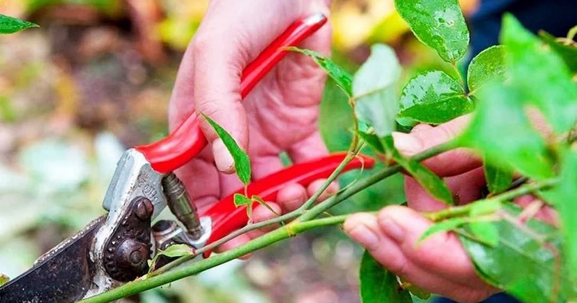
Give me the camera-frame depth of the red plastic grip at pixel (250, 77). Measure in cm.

About 69.4 cm

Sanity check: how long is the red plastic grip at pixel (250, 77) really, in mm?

About 122 mm

